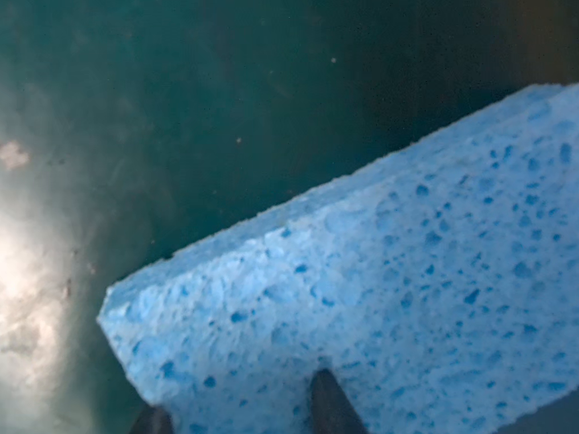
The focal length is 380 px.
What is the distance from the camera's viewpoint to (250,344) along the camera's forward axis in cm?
9.0

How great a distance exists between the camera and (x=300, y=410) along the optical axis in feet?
0.320

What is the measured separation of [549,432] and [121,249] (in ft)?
0.500

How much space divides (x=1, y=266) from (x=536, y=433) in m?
0.170

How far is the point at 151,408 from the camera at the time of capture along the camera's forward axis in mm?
81

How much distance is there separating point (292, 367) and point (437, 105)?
0.072 metres

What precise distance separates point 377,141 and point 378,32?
2.5cm

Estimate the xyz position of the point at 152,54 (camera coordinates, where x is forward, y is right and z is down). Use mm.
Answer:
(77, -30, -33)

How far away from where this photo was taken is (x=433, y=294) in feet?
0.335

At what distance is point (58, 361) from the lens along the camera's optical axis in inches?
3.47

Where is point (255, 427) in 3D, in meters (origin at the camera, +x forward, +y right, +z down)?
(0.094, -0.009, 0.045)

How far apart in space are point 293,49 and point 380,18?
0.076 feet

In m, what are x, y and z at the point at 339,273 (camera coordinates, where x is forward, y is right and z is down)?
(0.093, 0.011, 0.012)

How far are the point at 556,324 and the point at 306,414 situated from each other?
71mm

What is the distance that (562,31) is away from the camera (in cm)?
11.1

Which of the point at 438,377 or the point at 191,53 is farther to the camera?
the point at 438,377

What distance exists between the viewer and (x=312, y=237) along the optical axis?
0.089 m

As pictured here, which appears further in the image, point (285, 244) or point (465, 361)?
point (465, 361)

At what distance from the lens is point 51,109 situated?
7.3 cm

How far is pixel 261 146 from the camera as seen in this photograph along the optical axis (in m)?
0.091

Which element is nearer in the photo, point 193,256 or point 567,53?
point 193,256
